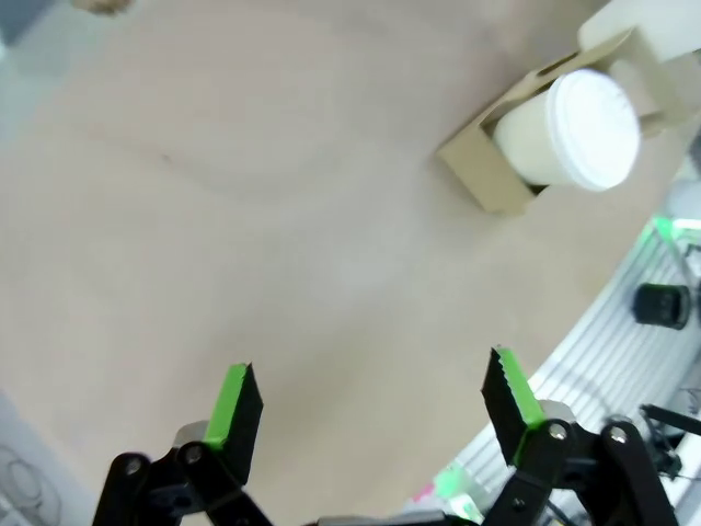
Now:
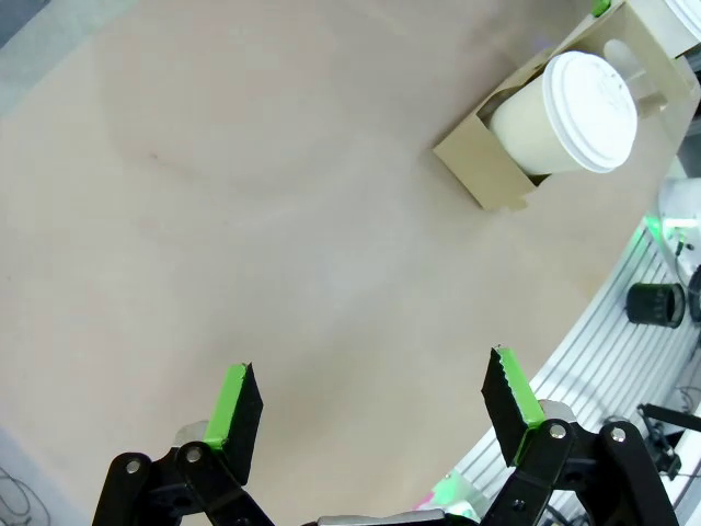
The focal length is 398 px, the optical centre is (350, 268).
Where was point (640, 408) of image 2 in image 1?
[642, 408]
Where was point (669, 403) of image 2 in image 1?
[674, 404]
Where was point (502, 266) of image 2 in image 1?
[504, 269]
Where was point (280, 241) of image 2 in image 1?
[289, 244]
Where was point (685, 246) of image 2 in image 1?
[694, 247]
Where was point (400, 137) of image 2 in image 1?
[406, 142]
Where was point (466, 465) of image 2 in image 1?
[467, 457]
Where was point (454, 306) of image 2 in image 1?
[455, 307]
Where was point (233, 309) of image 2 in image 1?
[243, 308]
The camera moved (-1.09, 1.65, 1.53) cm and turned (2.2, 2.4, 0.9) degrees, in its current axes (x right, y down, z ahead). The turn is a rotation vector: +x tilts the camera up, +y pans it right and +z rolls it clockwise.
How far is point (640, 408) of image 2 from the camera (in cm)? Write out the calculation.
In image 1: (642, 408)
Lens distortion: too large to triangulate
Depth ≈ 52.3 cm
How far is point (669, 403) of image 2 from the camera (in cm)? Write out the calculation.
In image 1: (674, 404)
Lens distortion: too large to triangulate
Depth ≈ 67.8 cm
